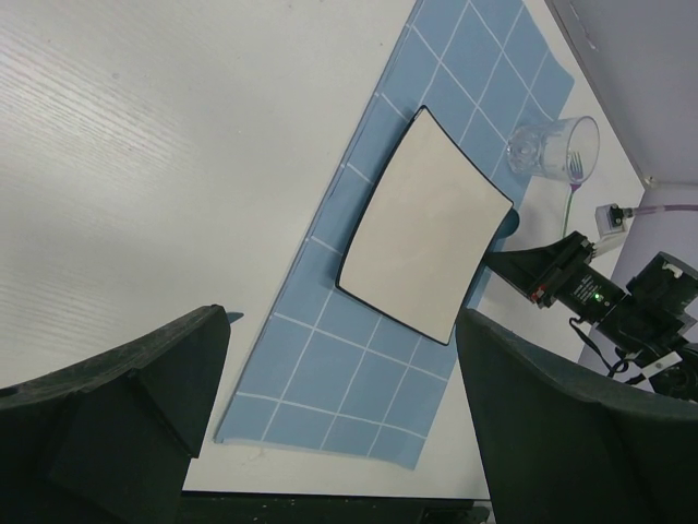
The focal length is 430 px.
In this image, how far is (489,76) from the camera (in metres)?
0.53

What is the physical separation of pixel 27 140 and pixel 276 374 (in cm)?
28.0

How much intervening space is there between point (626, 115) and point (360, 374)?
2.249ft

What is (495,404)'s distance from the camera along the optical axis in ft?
0.35

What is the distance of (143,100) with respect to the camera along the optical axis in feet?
1.01

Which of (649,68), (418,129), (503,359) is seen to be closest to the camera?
(503,359)

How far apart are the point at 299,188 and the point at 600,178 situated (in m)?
0.62

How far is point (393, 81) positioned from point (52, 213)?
32.8cm

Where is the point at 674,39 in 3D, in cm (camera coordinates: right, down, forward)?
(45.7, -32.2, 60.2)

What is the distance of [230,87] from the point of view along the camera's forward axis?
1.133 ft

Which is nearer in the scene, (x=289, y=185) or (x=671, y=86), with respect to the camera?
(x=289, y=185)

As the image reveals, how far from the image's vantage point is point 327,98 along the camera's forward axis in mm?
400

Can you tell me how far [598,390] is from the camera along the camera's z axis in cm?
7.7

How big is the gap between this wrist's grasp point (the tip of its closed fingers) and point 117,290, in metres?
0.25

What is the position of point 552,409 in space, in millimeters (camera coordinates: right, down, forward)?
(36, 26, 77)

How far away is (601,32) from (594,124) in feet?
0.68

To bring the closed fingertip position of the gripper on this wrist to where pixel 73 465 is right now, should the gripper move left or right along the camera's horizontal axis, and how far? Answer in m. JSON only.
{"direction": "left", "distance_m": 0.041}

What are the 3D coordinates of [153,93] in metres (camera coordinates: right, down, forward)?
(-0.148, -0.127, 0.312)

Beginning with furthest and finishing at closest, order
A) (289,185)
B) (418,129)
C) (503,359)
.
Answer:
1. (418,129)
2. (289,185)
3. (503,359)

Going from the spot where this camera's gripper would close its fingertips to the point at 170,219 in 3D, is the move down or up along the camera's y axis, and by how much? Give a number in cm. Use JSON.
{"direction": "up", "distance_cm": 5.3}

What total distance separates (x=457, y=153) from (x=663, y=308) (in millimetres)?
285

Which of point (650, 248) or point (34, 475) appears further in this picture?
point (650, 248)

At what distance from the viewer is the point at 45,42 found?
27.0 centimetres

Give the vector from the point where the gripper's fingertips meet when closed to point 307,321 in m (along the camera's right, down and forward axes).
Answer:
(-0.043, 0.040, 0.288)

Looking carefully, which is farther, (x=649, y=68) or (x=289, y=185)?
(x=649, y=68)

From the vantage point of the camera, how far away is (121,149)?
307 millimetres

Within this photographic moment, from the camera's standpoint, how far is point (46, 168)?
0.28 metres
